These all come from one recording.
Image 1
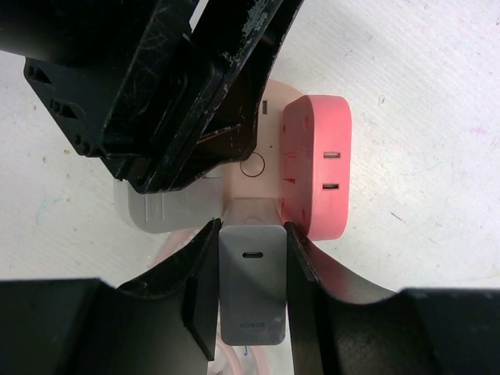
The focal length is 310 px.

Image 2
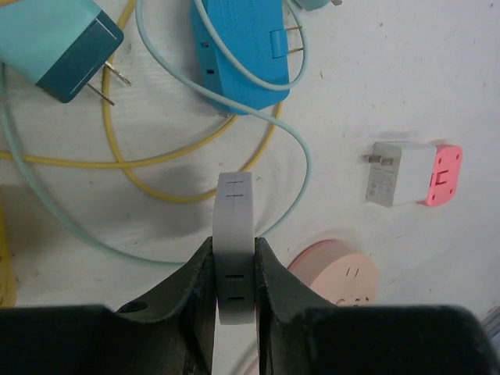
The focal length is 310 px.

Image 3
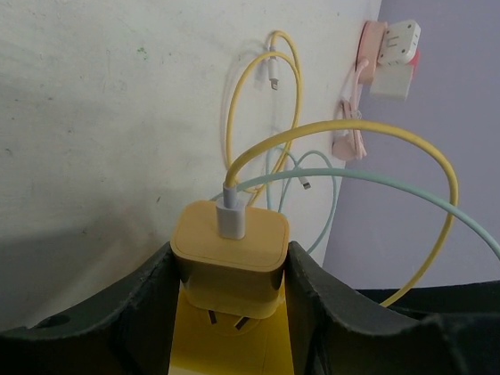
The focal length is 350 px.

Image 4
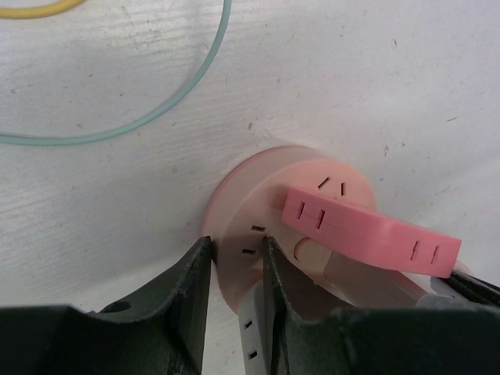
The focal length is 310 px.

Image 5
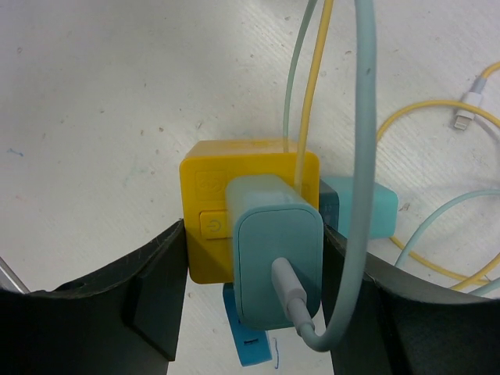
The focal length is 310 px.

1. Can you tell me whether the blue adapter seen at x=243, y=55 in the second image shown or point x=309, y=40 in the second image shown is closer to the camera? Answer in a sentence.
Of the blue adapter seen at x=243, y=55 in the second image shown and point x=309, y=40 in the second image shown, nearest the camera position is the blue adapter seen at x=243, y=55 in the second image shown.
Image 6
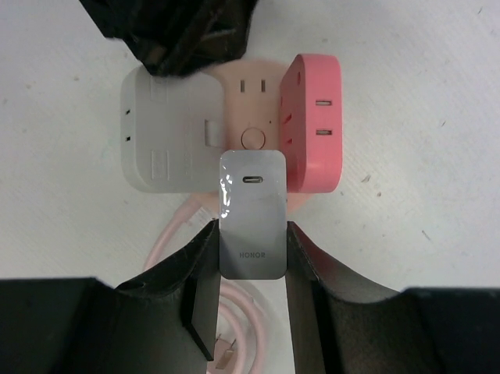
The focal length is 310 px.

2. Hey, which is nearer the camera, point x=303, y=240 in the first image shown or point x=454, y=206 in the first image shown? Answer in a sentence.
Of point x=303, y=240 in the first image shown and point x=454, y=206 in the first image shown, the shallower in depth is point x=303, y=240 in the first image shown.
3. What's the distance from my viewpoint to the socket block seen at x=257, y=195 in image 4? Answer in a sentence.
In camera coordinates, the socket block seen at x=257, y=195 in image 4 has a depth of 14.3 cm.
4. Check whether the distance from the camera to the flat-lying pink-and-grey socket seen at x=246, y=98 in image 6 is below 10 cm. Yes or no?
No
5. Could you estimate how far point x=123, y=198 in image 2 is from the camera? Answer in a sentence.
The distance between the lens and point x=123, y=198 in image 2 is 17.2 cm.
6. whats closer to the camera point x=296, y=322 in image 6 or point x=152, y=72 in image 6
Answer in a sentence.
From the camera's viewpoint, the closer of point x=296, y=322 in image 6 and point x=152, y=72 in image 6 is point x=296, y=322 in image 6.
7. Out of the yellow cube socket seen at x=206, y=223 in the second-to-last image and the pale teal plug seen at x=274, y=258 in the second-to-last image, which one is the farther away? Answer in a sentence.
Depth comparison of the yellow cube socket seen at x=206, y=223 in the second-to-last image and the pale teal plug seen at x=274, y=258 in the second-to-last image: the farther is the yellow cube socket.
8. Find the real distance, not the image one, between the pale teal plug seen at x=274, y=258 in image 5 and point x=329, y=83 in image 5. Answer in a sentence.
The segment joining the pale teal plug seen at x=274, y=258 in image 5 and point x=329, y=83 in image 5 has a length of 13.1 cm.
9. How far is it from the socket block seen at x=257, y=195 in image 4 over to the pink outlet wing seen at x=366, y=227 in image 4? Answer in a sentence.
The vector from the socket block seen at x=257, y=195 in image 4 to the pink outlet wing seen at x=366, y=227 in image 4 has a length of 5.7 cm.
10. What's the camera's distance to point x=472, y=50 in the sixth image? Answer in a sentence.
The estimated depth of point x=472, y=50 in the sixth image from the camera is 20.5 cm.
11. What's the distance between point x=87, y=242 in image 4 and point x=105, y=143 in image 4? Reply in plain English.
Straight-line distance, point x=87, y=242 in image 4 to point x=105, y=143 in image 4: 4.9 cm.
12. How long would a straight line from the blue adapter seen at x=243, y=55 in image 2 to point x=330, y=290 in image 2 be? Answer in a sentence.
The Euclidean distance from the blue adapter seen at x=243, y=55 in image 2 to point x=330, y=290 in image 2 measures 19.0 cm.
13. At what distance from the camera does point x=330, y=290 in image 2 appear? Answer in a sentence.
In camera coordinates, point x=330, y=290 in image 2 has a depth of 24.9 cm.
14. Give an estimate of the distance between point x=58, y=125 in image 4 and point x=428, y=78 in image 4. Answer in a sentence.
A string stretched from point x=58, y=125 in image 4 to point x=428, y=78 in image 4 would measure 20.8 cm.
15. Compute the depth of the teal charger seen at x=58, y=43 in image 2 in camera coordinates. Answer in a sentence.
The teal charger seen at x=58, y=43 in image 2 is at a depth of 11.6 cm.
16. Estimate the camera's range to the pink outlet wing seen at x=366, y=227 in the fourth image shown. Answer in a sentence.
The camera sees the pink outlet wing seen at x=366, y=227 in the fourth image shown at a depth of 10.0 cm.
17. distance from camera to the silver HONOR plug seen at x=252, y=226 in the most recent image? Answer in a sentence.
The range from the camera to the silver HONOR plug seen at x=252, y=226 in the most recent image is 13.0 cm.
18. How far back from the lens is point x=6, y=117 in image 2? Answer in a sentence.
Along the camera's viewing axis, point x=6, y=117 in image 2 is 13.5 cm out.
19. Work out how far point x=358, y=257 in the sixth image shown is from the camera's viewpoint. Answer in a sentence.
The camera is separated from point x=358, y=257 in the sixth image shown by 23.2 cm.
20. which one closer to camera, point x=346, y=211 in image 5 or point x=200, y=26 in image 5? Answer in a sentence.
Comparing point x=346, y=211 in image 5 and point x=200, y=26 in image 5, the smaller distance from the camera belongs to point x=346, y=211 in image 5.
